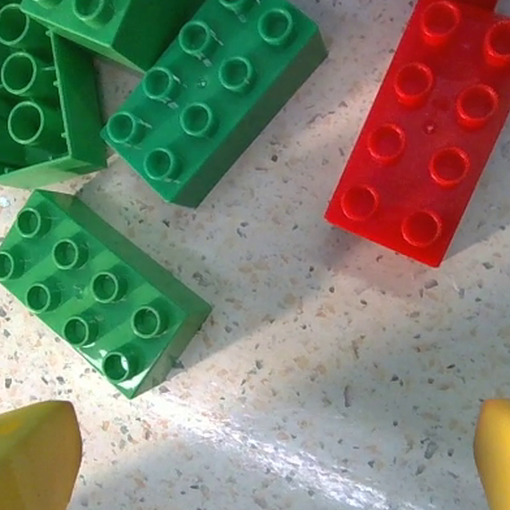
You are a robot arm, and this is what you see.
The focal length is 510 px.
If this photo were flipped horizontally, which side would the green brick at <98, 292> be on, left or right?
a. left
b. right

b.

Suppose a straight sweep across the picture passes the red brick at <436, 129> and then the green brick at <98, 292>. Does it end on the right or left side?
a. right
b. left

b.

